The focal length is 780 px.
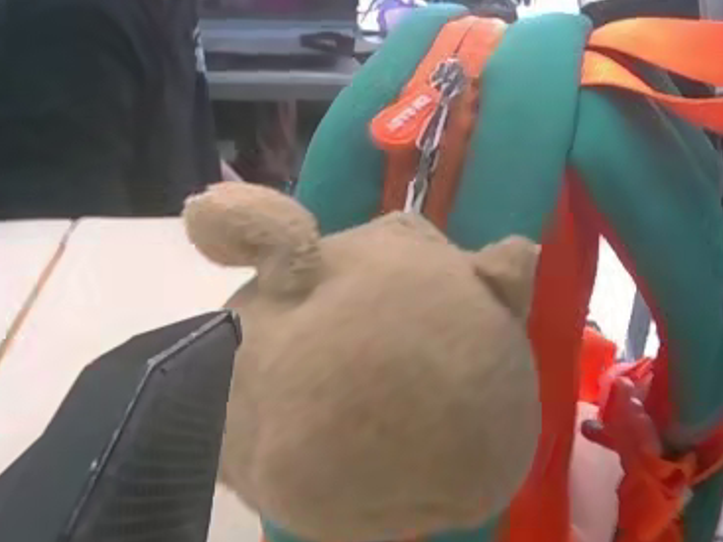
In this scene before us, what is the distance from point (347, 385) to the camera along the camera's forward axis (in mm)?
142

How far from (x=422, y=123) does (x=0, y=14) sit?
79.0cm

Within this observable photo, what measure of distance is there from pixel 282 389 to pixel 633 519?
0.609ft

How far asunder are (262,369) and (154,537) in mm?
74

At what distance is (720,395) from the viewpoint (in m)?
0.240

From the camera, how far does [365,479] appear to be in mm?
144

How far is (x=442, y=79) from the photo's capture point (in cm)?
21.5

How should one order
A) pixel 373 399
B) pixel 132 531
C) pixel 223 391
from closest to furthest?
pixel 132 531 < pixel 223 391 < pixel 373 399

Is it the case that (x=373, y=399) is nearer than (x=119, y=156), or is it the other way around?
(x=373, y=399)

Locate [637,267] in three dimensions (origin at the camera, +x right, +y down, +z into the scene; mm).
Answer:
(77, -1, 212)

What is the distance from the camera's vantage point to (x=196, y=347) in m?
0.089

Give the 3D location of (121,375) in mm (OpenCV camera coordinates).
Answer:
(-23, 10, 78)

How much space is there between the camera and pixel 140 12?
89.1 centimetres

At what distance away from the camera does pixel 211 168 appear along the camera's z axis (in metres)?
1.052

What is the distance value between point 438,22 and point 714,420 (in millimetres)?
156

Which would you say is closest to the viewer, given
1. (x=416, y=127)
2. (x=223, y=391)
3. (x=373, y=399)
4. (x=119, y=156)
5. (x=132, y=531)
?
(x=132, y=531)

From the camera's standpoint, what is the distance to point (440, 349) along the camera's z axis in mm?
144

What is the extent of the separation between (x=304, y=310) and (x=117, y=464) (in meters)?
0.081

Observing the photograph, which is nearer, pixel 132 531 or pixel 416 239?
pixel 132 531

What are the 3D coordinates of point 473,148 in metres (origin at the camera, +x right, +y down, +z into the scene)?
(0.030, -0.032, 0.203)

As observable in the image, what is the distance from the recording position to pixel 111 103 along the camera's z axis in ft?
2.830

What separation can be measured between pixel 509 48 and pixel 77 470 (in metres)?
0.182
